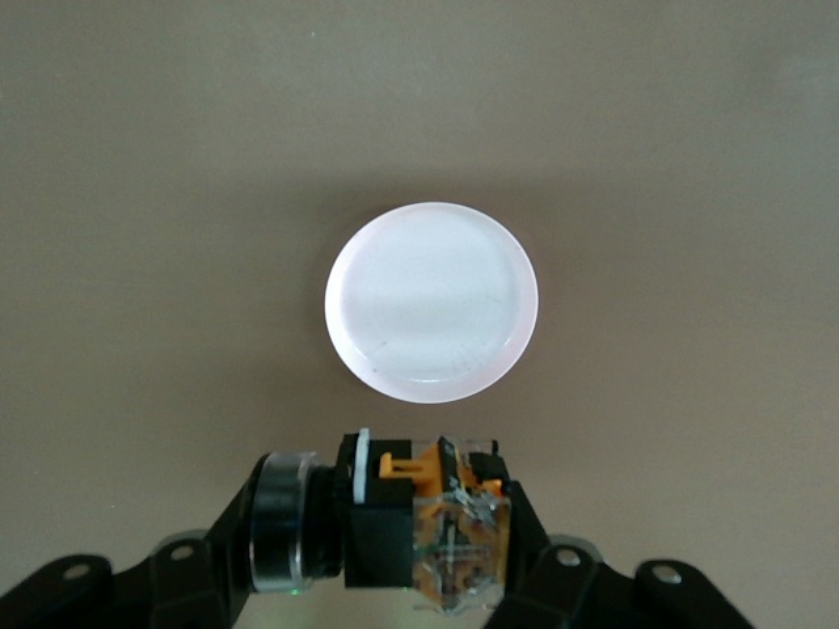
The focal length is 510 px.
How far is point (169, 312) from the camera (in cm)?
45.0
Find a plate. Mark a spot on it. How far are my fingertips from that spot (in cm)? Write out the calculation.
Where the fingertips would meet: pixel (389, 501), depth ≈ 16.4 cm
Plate: pixel (433, 294), depth ≈ 45.4 cm
Ahead = object depth - fingertip depth = 45.4 - 16.4 = 29.0 cm
Right of the fingertips ≈ 2.0 cm
Down from the fingertips ≈ -8.0 cm
Straight-line distance = sqrt(ahead^2 + right^2 + down^2) = sqrt(29.0^2 + 2.0^2 + (-8.0)^2) = 30.1 cm
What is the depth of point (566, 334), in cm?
47.8
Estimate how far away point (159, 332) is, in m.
0.456
